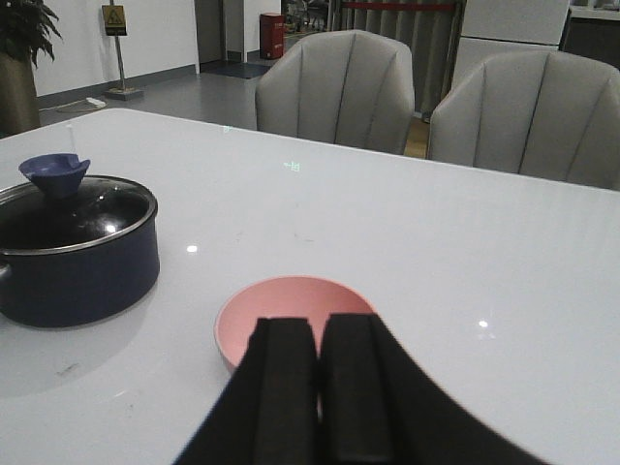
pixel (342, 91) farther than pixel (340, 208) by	74 cm
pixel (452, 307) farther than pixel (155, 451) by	16 cm
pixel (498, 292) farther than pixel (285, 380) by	45 cm
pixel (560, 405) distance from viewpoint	40 cm
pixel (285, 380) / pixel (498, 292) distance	50 cm
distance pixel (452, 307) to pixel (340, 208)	25 cm
